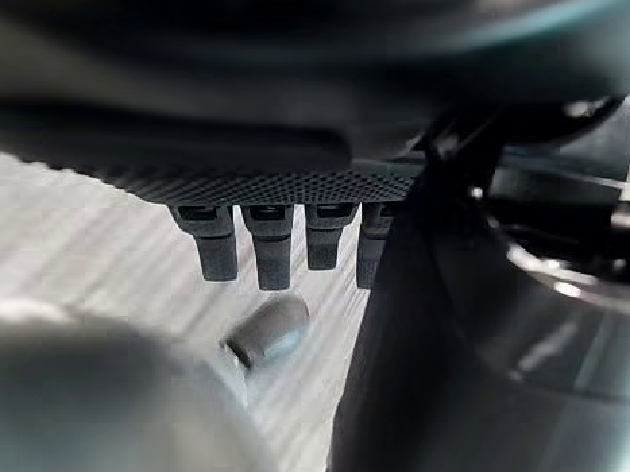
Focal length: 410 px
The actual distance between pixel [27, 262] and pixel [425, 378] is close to 62.5 centimeters.
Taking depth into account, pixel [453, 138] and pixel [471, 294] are 2.4 centimeters apart.
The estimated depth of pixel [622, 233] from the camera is 6.0 centimeters.
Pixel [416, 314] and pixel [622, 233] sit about 3.3 centimeters from each other.
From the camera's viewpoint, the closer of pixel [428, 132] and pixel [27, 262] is pixel [428, 132].
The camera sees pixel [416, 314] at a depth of 6.2 centimeters.
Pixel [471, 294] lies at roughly 5.5 centimeters from the camera.
